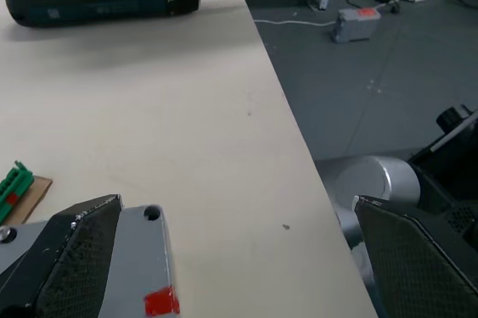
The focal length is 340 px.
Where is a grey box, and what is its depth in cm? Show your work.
Location: (356, 23)
Edge pixels: (334, 26), (377, 24)
Apparent span = √((377 - 334)² + (26 - 24)²) = 43 px
Real span ≈ 18.0 cm
Distance from the camera = focal length · real span / apparent span = 340 · 18.0 / 43 = 142.3 cm
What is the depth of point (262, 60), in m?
0.299
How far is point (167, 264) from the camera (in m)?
0.138
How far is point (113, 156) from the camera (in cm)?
24.1
